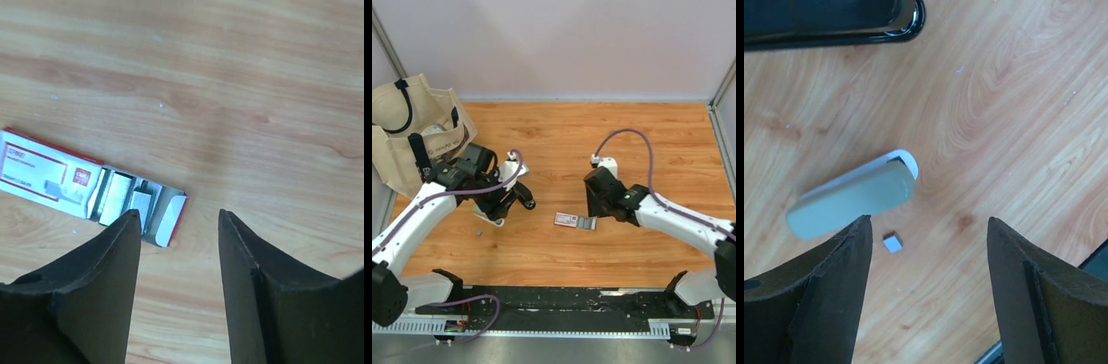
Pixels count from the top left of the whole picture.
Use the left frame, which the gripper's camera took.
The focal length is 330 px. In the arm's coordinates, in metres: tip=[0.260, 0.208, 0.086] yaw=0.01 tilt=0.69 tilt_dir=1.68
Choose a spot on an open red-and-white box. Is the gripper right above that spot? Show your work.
Open red-and-white box: at (43, 176)
Spot straight below the gripper: (178, 190)
Error right in the image ≈ -0.086 m
Error up in the image ≈ 0.010 m
Image right, in the arm's axes = (cos(yaw), sin(yaw)) = (cos(0.01), sin(0.01)) = (1.000, 0.010)
Image up, in the arm's axes = (-sin(yaw), cos(yaw)) = (-0.010, 1.000)
Move = error right · image right + error up · image up = -0.086 · (1.000, 0.010) + 0.010 · (-0.010, 1.000) = (-0.086, 0.009) m
Goal = tip + move = (0.260, 0.208) + (-0.086, 0.009) = (0.174, 0.217) m
Length of the move = √((-0.086)² + 0.009²) = 0.086 m
Lined up (within 0.02 m)? 0.086 ≥ 0.02, so no
